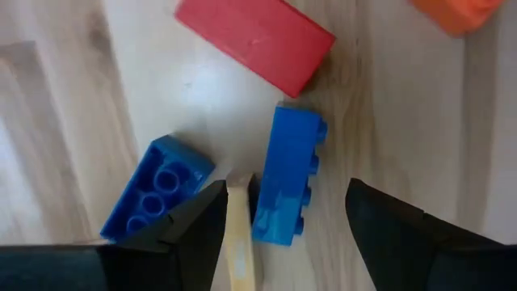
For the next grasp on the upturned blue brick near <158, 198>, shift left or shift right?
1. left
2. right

1

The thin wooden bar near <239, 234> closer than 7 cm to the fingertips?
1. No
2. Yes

2

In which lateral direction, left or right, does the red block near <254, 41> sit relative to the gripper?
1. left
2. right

1

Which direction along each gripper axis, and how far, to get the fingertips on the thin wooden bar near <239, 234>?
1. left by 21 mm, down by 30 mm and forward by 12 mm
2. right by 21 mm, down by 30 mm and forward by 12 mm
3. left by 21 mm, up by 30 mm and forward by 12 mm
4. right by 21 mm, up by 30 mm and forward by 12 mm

1

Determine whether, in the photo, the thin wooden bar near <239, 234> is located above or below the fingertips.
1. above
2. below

2

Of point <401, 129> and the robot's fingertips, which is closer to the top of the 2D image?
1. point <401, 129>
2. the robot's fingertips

1

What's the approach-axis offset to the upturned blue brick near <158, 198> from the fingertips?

19 mm.

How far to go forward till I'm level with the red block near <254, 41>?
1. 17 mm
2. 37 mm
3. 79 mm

1

